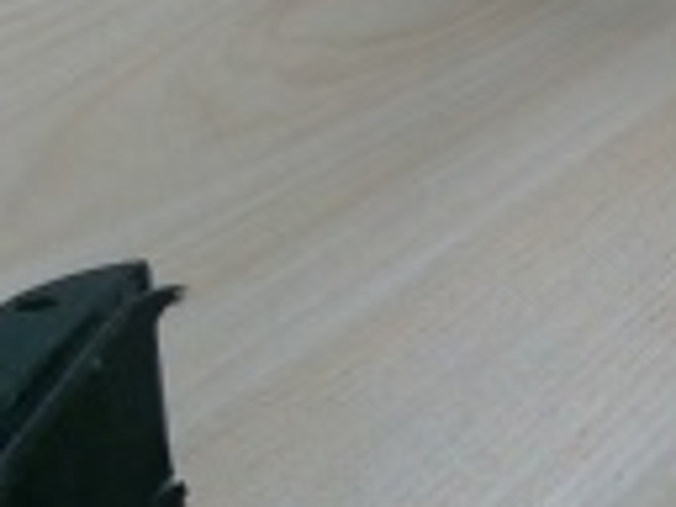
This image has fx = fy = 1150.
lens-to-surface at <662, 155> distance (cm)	21.4
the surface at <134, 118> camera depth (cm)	22.7
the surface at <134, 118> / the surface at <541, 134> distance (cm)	7.8
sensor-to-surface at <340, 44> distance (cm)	24.2
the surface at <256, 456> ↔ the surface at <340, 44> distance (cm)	10.2
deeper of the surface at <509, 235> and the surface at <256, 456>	surface at <509, 235>
